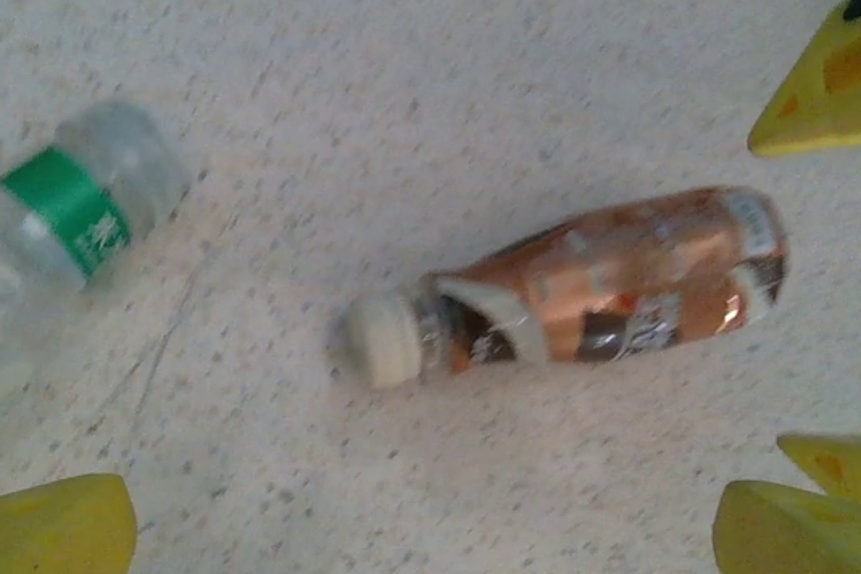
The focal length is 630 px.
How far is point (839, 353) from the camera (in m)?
0.317
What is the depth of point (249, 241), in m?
0.230
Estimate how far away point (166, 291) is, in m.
0.215
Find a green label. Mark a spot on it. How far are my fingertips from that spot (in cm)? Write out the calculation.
Where the fingertips would meet: at (421, 511), depth ≈ 9.3 cm
Green label: at (49, 184), depth ≈ 17.0 cm
Ahead = object depth − fingertip depth = 17.0 − 9.3 = 7.7 cm
Right of the fingertips ≈ -10.0 cm
Down from the fingertips ≈ -6.1 cm
Straight-line distance = √(ahead² + right² + down²) = √(7.7² + (-10.0)² + (-6.1)²) = 14.0 cm
